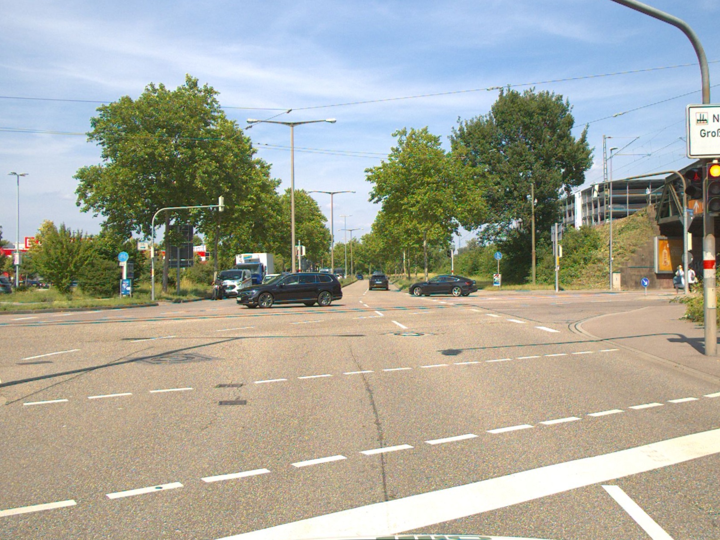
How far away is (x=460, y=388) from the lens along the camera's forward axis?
9.12 m

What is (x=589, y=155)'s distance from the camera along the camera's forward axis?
2638 inches

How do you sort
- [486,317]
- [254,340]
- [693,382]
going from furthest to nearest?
1. [486,317]
2. [254,340]
3. [693,382]

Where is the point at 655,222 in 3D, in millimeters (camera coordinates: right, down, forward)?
(24278, -3711, 58649)

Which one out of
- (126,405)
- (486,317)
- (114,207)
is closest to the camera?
(126,405)

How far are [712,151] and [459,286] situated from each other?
35893mm

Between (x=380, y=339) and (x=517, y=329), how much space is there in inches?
171

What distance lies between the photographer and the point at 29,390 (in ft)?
30.4

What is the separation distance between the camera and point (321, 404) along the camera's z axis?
817 cm

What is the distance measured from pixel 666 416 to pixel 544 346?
6537 millimetres

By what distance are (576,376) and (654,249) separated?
5170cm

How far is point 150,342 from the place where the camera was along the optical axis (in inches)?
606

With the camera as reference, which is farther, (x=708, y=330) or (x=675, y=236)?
(x=675, y=236)

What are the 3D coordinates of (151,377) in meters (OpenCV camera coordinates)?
(-2.89, 1.42, 10.24)

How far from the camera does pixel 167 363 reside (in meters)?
11.8

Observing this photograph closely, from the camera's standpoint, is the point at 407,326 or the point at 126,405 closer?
the point at 126,405

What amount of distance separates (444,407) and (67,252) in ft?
160

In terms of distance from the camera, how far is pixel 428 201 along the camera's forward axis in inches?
2205

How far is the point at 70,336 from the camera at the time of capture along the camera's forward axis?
17.4m

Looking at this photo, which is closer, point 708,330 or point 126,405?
point 126,405

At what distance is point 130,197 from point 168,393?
38265 millimetres

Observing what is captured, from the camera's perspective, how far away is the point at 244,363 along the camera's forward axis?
11725 mm

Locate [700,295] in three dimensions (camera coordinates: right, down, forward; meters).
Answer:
(9.14, 0.66, 19.08)
